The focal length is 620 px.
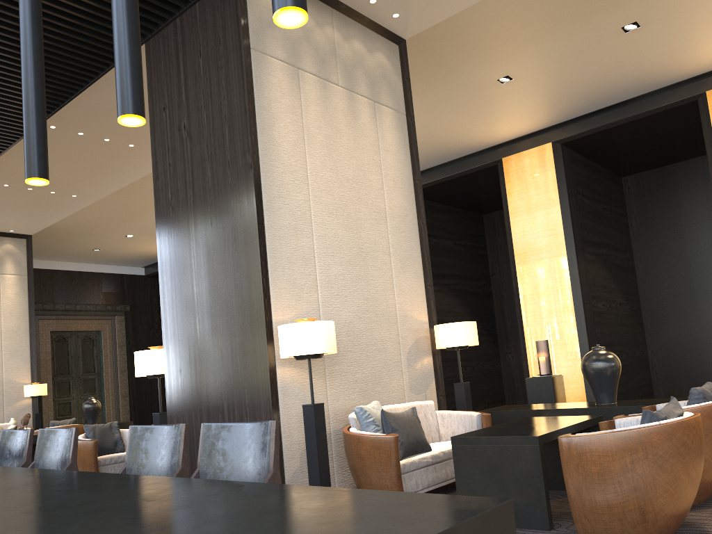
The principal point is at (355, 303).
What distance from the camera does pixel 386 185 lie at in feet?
18.1

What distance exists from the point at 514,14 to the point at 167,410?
16.6ft

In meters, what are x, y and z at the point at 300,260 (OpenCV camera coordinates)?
(-0.41, -0.32, 4.55)

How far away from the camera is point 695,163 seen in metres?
10.7

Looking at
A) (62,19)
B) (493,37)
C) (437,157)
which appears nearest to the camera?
(62,19)

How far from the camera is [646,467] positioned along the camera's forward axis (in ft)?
9.50

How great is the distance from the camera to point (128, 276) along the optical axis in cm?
1654

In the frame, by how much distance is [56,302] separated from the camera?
14993 mm

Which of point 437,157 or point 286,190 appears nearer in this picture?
point 286,190

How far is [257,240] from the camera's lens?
13.9ft

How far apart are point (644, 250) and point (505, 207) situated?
3.22 meters

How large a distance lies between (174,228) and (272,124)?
1160mm

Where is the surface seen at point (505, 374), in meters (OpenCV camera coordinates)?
(3.15, 1.50, 13.01)

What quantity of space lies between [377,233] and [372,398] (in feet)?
4.67

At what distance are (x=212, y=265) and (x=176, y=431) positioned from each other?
2085 mm

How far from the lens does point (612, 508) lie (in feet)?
9.68

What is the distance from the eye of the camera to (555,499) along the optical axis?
4.12m

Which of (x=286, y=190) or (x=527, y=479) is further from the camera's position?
(x=286, y=190)

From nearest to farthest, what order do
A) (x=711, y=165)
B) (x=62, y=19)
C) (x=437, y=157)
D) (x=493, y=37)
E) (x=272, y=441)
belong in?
(x=272, y=441)
(x=62, y=19)
(x=493, y=37)
(x=711, y=165)
(x=437, y=157)

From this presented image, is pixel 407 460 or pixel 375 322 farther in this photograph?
pixel 375 322

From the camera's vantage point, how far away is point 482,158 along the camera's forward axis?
33.4ft

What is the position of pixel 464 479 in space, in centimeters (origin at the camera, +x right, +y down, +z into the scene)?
(66, 107, 375)

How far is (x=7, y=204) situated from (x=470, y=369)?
8.65 metres
